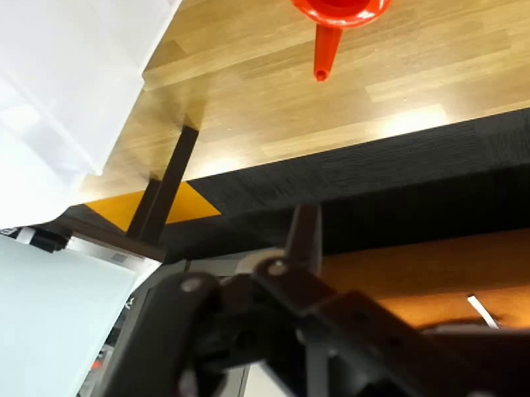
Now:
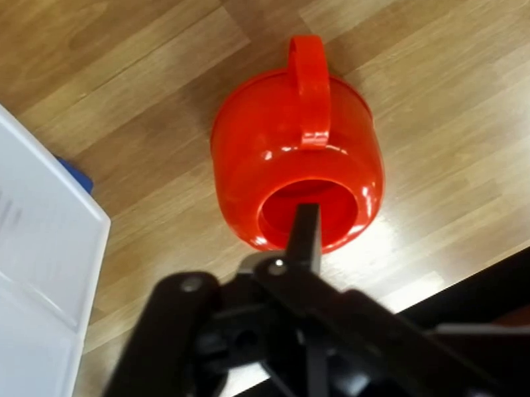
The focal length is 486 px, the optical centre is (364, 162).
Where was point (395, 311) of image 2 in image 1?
[401, 131]
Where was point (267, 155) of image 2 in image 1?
out of view
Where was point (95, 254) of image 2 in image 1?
out of view
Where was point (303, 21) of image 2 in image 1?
out of view
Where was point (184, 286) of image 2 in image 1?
on the gripper
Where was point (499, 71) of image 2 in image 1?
out of view
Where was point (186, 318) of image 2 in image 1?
on the gripper
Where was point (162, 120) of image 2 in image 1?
out of view
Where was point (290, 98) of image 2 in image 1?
out of view
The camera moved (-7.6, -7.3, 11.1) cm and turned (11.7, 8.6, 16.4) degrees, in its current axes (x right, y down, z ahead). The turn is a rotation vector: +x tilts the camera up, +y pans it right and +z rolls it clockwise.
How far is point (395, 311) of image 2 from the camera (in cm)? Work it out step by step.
In image 1: (401, 131)
Lens distortion: small
Without the rotation = (401, 131) rotated by (-11.7, -8.6, -16.4) degrees = (333, 231)
Shift in y = 231 - 311 = -80 px
Pixels from centre = 231 - 162 = 69 px
Depth = (focal length · move down - pixels from centre · move ahead) / shift = (486 · (-7.3) - 69 · 11.1) / (-80) = (-3547.8 - 765.9) / (-80) = -4313.7 / (-80) = 53.9 cm
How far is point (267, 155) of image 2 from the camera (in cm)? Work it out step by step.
In image 1: out of view, so can't triangulate
Depth by eye ≈ 27.2 cm
